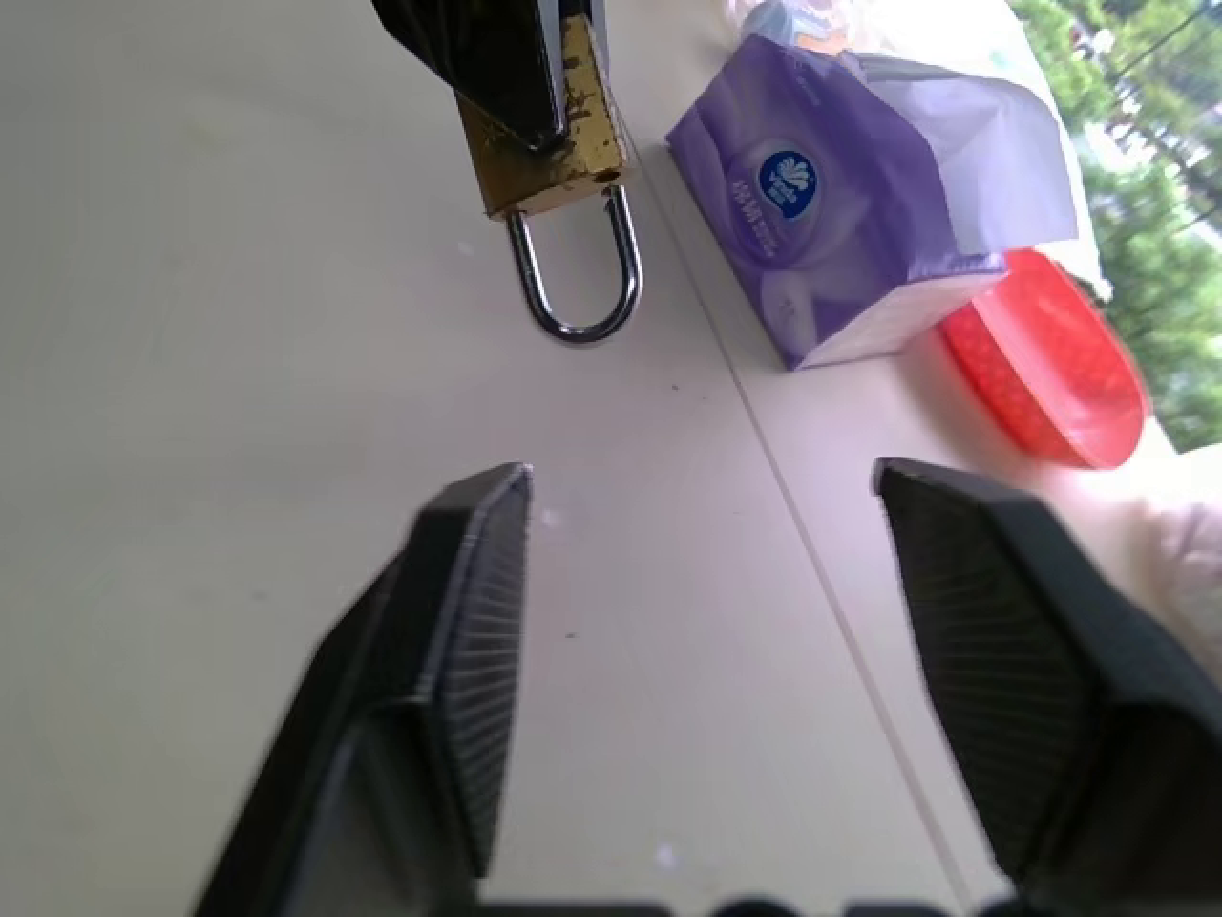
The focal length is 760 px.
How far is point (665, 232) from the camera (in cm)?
33.3
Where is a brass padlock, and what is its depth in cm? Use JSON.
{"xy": [524, 182], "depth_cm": 12.8}
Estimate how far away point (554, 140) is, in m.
0.12
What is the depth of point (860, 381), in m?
0.36
